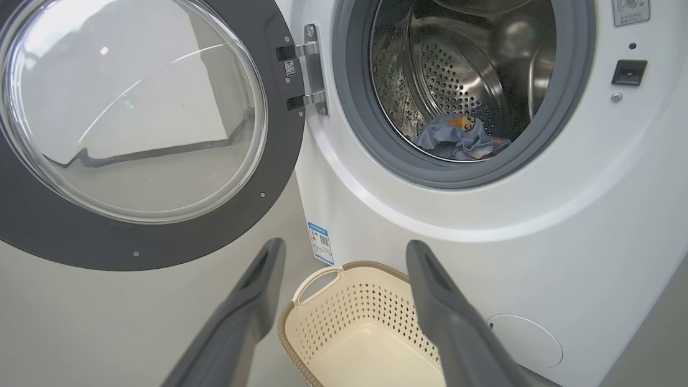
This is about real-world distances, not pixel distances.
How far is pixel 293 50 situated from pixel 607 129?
39.6 cm

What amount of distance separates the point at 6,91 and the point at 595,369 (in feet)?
2.437

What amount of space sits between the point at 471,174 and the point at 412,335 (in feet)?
0.986

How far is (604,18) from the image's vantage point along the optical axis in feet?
0.836

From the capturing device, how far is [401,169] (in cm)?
47.8

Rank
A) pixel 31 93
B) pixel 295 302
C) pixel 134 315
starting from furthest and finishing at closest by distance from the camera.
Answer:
pixel 134 315 > pixel 295 302 > pixel 31 93

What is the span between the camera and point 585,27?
0.872ft

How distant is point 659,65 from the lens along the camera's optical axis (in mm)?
243

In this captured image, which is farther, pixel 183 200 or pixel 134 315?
pixel 134 315

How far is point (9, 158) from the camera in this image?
29.5 centimetres

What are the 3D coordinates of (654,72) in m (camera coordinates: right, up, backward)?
(0.259, 0.101, -0.247)

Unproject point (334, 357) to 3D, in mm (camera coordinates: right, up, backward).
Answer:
(-16, -292, -533)

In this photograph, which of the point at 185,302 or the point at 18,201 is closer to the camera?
the point at 18,201

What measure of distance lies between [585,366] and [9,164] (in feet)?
2.381

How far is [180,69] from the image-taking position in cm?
36.1

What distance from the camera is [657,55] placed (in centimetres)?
24.1

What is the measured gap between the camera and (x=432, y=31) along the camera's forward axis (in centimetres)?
64.8

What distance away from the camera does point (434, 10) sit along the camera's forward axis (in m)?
0.616

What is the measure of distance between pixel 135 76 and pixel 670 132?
523 mm

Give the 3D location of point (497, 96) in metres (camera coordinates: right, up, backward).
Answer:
(0.319, 0.201, -0.637)

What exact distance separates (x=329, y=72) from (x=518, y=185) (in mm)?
314

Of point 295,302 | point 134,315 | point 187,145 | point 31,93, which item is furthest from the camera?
point 134,315
